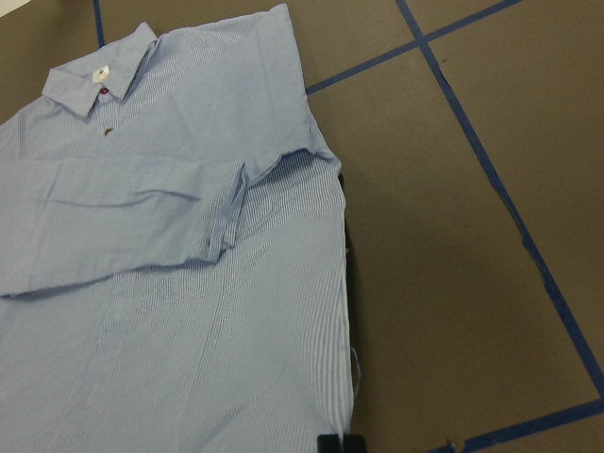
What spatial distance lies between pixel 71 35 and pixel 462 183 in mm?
617

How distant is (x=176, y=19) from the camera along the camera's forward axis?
0.615 metres

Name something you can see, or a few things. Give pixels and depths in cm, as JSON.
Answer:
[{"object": "shirt", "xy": [190, 282], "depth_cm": 44.8}]

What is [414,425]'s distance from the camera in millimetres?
375

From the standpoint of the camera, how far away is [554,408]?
0.352 metres

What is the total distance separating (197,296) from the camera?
43.8 cm

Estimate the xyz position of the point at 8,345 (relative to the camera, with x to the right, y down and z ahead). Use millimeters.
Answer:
(-336, 138, 497)

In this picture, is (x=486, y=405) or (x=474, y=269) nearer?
(x=486, y=405)

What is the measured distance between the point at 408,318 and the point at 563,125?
23.9cm

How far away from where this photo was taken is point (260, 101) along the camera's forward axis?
51.6 cm

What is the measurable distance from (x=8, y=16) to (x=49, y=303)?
1.761 ft

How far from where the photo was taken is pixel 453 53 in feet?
1.567

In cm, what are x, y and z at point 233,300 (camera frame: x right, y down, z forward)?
(-6.8, 7.4, 42.7)

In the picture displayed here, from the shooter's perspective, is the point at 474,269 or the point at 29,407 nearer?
the point at 474,269

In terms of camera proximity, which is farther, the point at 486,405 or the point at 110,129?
the point at 110,129

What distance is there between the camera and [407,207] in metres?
0.438

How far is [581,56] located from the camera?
0.437m

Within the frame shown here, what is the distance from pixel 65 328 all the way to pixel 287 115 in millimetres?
339
